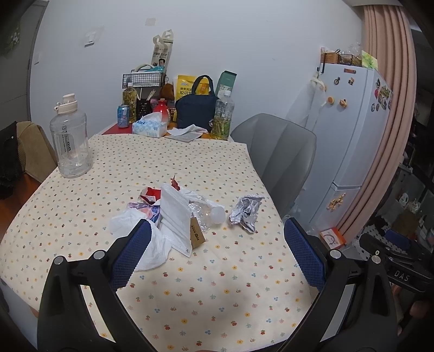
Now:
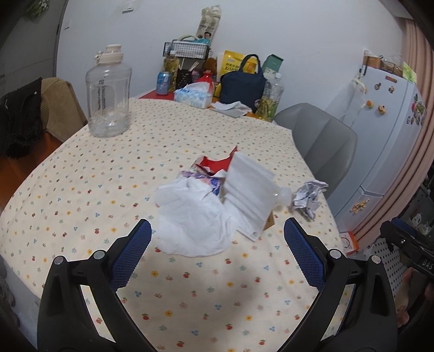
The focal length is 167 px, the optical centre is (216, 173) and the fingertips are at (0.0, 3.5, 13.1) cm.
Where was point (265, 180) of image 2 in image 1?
[181, 206]
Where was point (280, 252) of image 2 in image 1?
[215, 265]
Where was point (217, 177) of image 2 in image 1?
[157, 205]
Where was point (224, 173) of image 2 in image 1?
[163, 201]
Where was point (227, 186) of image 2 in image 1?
[162, 212]
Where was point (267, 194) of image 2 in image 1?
[185, 218]
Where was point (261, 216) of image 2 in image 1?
[186, 236]
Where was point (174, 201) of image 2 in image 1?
[119, 228]
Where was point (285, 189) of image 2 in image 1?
[215, 209]
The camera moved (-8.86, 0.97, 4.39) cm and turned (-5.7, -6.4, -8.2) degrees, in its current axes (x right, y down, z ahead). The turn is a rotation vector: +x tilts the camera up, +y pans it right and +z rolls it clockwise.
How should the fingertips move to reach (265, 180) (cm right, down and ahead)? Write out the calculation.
Match in image 1: (181, 206)
Lens distortion: small
Without the rotation = (181, 206) rotated by (5.7, 6.4, 8.2) degrees = (197, 185)
Disparity in x = 197 - 265 = -68 px
Pixels from centre = 197 - 216 = -19 px
Depth = (focal length · move right - pixels from centre · move ahead) / disparity = (167 · (-8.86) - (-19) · 4.39) / (-68) = (-1479.62 - (-83.41)) / (-68) = -1396.21 / (-68) = 20.5 cm
Right of the camera ≈ 6.2 cm
Down from the camera ≈ 0.9 cm
From the fingertips = (right, down, depth) - fingertips = (6.2, 0.9, 20.5) - (0.0, 3.5, 13.1) = (6.2, -2.6, 7.4) cm
If I closed now, would that point be between the fingertips? no
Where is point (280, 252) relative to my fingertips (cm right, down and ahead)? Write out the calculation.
Match in image 1: (215, 265)
Lens distortion: too large to triangulate
Depth by eye ≈ 21.5 cm
Right of the camera ≈ 9.4 cm
Down from the camera ≈ 11.7 cm
From the fingertips = (right, down, depth) - fingertips = (9.4, 11.7, 21.5) - (0.0, 3.5, 13.1) = (9.4, 8.2, 8.4) cm
If I closed now, would that point be between the fingertips? no
